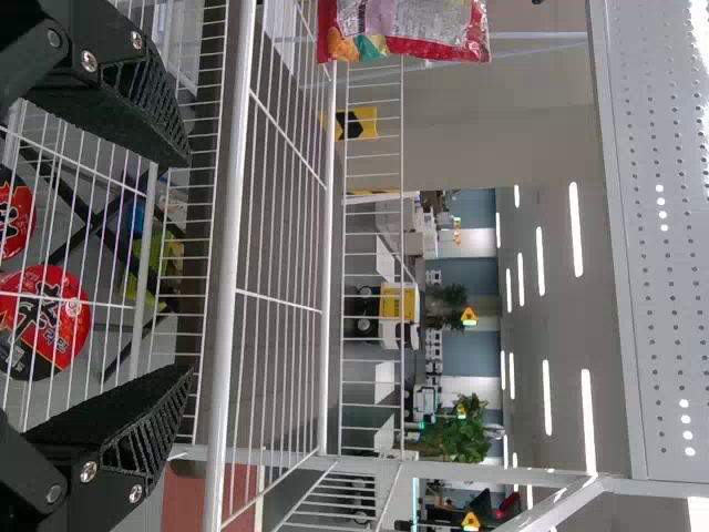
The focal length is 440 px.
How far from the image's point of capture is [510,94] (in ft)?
5.172

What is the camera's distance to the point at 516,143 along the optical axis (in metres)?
1.776

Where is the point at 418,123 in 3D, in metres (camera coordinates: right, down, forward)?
(0.224, -0.535, 1.666)

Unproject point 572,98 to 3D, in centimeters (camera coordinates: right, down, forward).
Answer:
(75.1, -58.6, 153.0)

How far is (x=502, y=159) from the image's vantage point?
75.24 inches

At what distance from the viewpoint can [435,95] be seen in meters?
1.646

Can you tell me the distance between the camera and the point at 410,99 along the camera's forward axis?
1.671 m

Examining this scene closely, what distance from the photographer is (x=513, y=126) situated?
5.428ft

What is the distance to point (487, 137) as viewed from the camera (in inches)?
68.74

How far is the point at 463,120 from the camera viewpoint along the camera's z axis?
5.335 feet

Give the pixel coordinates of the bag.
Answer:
[410,24]
